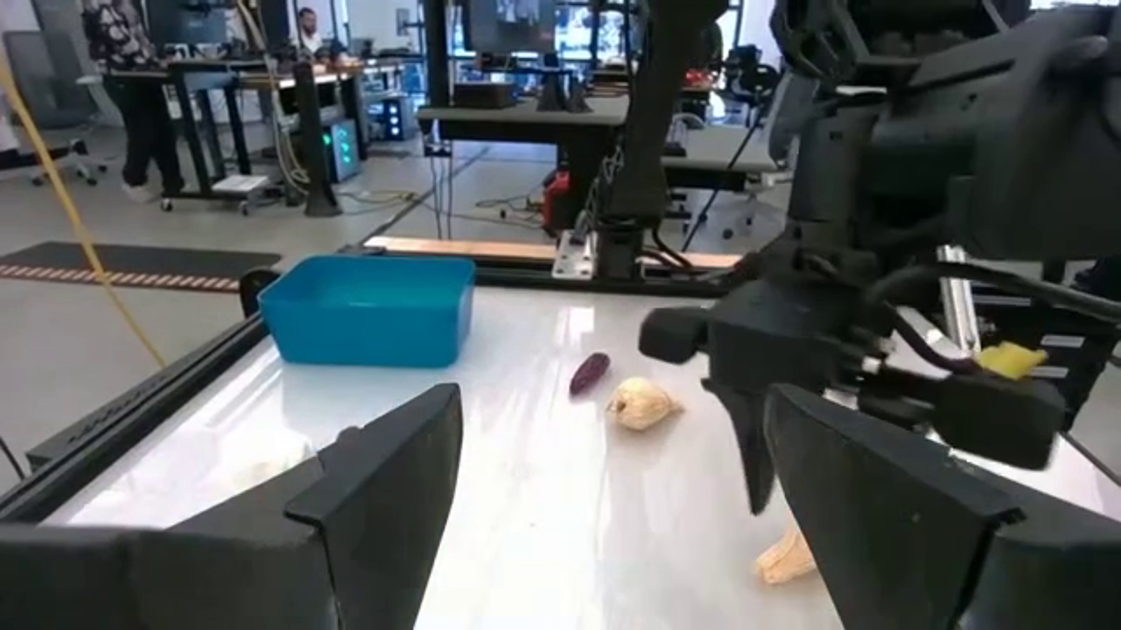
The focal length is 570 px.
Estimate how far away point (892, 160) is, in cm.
21.5
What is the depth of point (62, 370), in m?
2.167
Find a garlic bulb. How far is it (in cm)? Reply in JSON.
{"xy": [640, 405], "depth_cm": 44.0}
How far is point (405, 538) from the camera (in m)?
0.078
